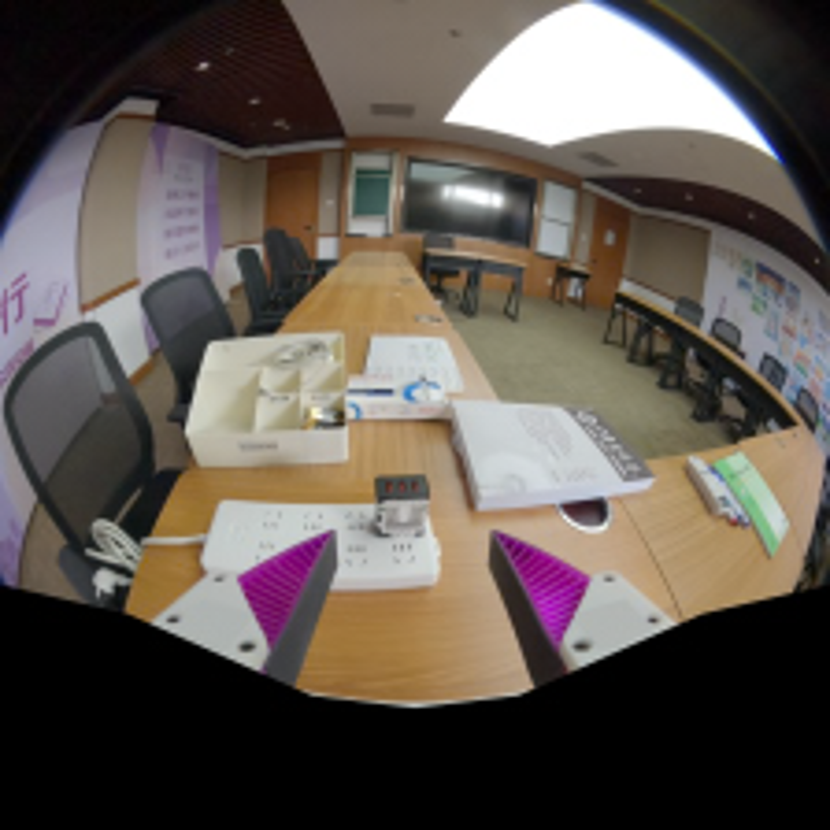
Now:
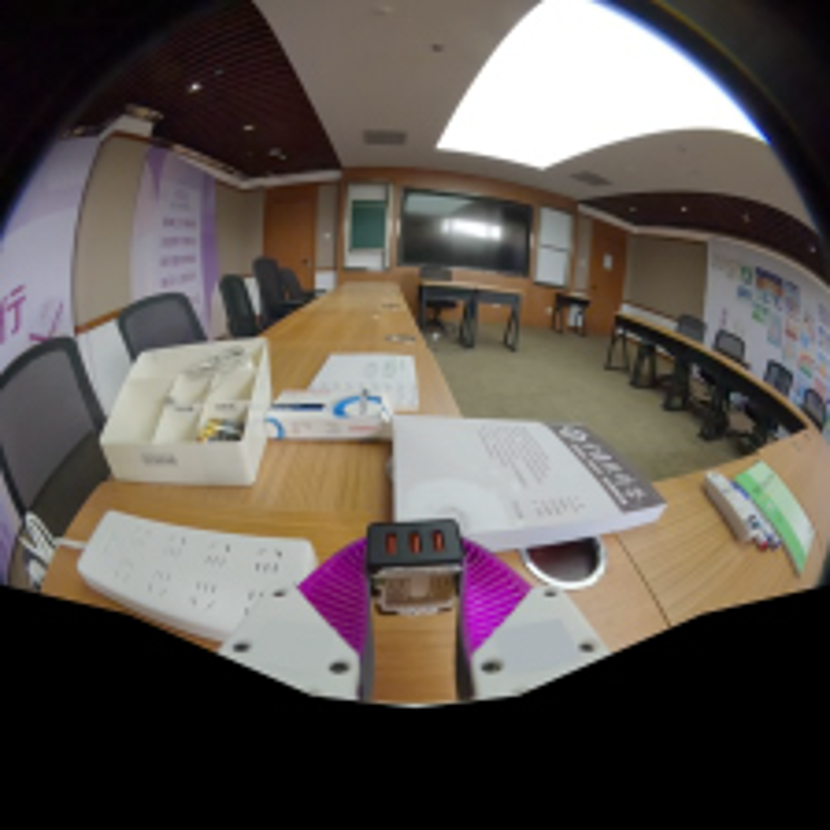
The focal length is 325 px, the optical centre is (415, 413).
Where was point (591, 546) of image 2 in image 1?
[601, 503]
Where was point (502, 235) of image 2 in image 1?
[503, 204]
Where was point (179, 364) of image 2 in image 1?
[253, 356]
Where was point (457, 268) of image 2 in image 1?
[458, 236]
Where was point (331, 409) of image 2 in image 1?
[401, 394]
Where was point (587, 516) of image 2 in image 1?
[599, 483]
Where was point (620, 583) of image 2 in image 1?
[622, 531]
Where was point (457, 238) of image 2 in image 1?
[459, 206]
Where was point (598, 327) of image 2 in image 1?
[597, 301]
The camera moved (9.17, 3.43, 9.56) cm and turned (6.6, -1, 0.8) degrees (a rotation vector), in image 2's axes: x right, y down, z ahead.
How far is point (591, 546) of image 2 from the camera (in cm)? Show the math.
Same point in image 1: (601, 503)
Lens distortion: too large to triangulate
Depth ≈ 24.4 cm
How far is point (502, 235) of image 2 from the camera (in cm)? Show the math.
Same point in image 1: (503, 204)
Lens distortion: too large to triangulate
Depth ≈ 483.5 cm
